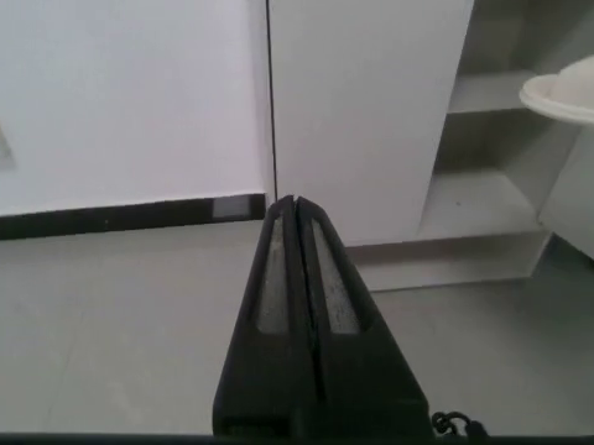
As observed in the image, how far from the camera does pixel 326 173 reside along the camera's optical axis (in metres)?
0.66

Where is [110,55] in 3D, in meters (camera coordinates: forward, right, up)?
(0.762, -0.369, 0.332)

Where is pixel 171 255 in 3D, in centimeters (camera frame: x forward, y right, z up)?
(92.8, -30.1, -7.8)

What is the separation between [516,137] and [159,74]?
0.75 m

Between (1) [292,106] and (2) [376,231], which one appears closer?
(1) [292,106]

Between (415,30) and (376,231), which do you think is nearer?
(415,30)

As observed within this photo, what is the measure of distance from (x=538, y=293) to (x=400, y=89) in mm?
588

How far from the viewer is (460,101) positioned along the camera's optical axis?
2.349ft

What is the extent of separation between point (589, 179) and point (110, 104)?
90.7 centimetres

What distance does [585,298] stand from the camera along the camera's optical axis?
35.11 inches

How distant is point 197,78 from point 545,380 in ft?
2.86

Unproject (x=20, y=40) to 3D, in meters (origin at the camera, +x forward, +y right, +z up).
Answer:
(0.720, -0.530, 0.351)

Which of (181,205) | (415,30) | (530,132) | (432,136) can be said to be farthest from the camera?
(181,205)

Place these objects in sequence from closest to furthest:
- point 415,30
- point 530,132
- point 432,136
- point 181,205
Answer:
point 415,30 → point 432,136 → point 530,132 → point 181,205

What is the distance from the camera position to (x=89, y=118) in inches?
32.50

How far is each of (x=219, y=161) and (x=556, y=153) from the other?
67.2 centimetres

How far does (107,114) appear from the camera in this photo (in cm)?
82.6

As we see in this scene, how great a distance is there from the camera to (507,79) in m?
0.80

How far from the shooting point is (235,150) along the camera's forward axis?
0.92 meters

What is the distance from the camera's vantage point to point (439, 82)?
59.9 cm

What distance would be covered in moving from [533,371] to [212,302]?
625 millimetres

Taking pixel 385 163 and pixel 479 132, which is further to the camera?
pixel 479 132

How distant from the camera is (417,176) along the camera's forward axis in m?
0.70
